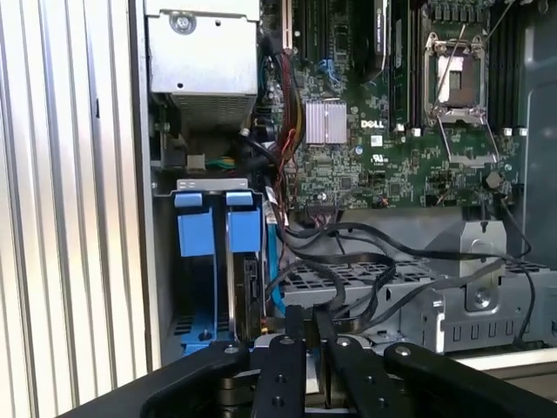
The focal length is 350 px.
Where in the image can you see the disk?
(245,279)

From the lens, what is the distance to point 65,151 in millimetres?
339

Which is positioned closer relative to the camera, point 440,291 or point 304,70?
point 440,291

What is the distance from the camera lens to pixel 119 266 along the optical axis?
35.6cm

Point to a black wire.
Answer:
(340, 287)

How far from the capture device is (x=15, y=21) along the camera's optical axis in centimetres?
32.3

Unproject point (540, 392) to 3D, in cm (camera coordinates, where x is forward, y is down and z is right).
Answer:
(25.8, 13.5, 19.9)

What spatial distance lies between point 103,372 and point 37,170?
0.217 m

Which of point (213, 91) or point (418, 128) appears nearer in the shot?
point (213, 91)

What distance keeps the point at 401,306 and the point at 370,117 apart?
0.202m

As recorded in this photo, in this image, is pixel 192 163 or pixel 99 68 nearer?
pixel 192 163

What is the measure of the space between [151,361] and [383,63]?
29.8 cm

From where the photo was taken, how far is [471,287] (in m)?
0.322

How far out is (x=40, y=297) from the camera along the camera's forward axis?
343 mm

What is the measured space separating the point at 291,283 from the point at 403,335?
0.109 meters

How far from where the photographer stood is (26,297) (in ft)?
1.115

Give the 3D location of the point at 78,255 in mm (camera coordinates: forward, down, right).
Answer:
(348, 43, -203)

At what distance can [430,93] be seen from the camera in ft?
1.261

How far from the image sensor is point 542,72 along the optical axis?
15.25 inches
